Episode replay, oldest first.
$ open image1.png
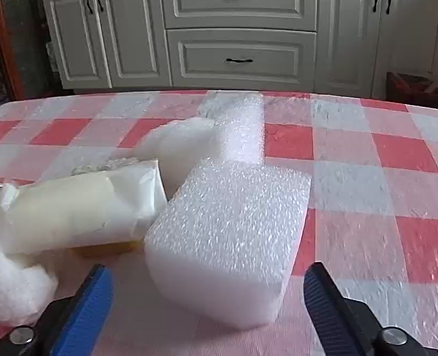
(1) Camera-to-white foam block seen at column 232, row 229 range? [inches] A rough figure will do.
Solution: 5
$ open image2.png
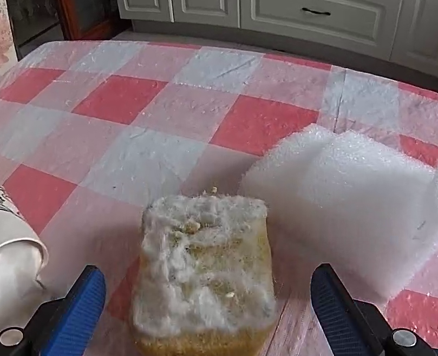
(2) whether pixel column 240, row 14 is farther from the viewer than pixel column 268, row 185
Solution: Yes.
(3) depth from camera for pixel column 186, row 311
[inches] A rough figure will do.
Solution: 4
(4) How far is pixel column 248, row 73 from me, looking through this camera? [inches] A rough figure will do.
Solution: 10
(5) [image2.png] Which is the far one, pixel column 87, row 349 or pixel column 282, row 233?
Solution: pixel column 282, row 233
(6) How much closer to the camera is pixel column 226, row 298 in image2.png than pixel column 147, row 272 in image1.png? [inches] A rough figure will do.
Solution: 3
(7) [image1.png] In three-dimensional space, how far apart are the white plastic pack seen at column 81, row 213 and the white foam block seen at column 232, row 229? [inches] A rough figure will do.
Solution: 3
